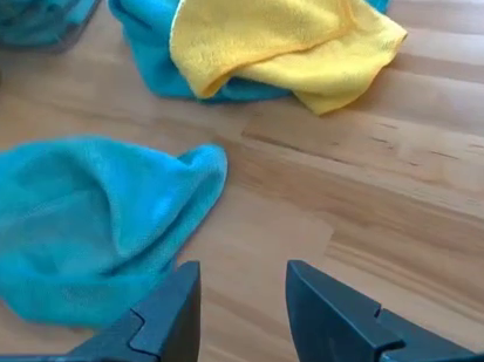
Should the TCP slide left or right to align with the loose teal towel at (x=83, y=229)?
The answer is left.
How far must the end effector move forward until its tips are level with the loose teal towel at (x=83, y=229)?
179 millimetres along the approach axis.
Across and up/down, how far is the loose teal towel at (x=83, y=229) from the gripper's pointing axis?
Go 112 millimetres left and 63 millimetres down.
